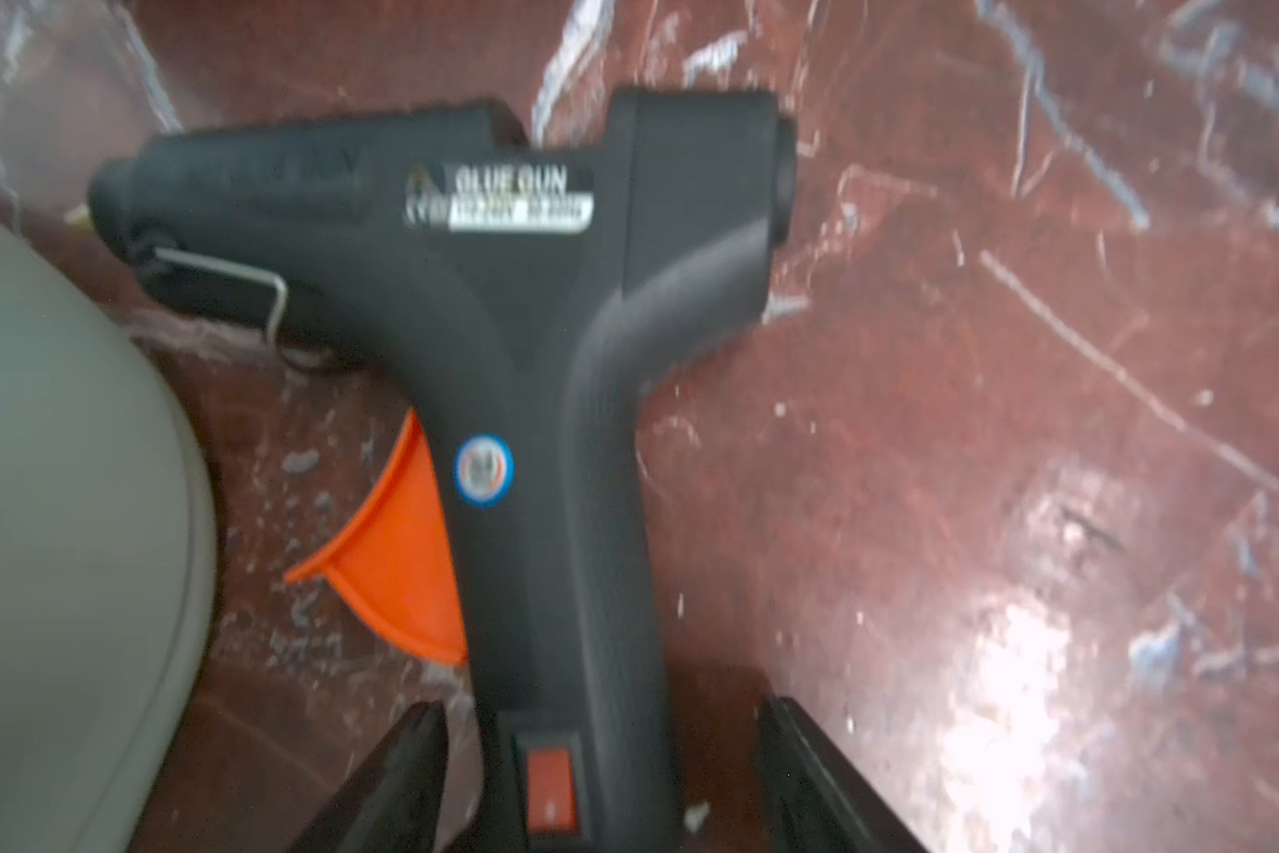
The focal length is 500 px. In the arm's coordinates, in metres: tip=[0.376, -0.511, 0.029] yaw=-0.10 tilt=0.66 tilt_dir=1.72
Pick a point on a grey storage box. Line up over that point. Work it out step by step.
Grey storage box: at (23, 533)
Where the gripper would land: (600, 719)
Gap right in the picture ≈ -0.082 m
Gap up in the picture ≈ 0.033 m
Picture right, in the arm's axes = (cos(yaw), sin(yaw)) = (cos(-0.10), sin(-0.10)) = (0.995, -0.100)
Picture up, in the arm's axes = (-sin(yaw), cos(yaw)) = (0.100, 0.995)
Move = gap right · picture right + gap up · picture up = -0.082 · (0.995, -0.100) + 0.033 · (0.100, 0.995) = (-0.078, 0.041) m
Goal = tip + move = (0.376, -0.511) + (-0.078, 0.041) = (0.298, -0.470) m
Distance to move = √((-0.078)² + 0.041²) = 0.088 m
Lined up to begin with (within 0.02 m)? 0.088 ≥ 0.02, so no
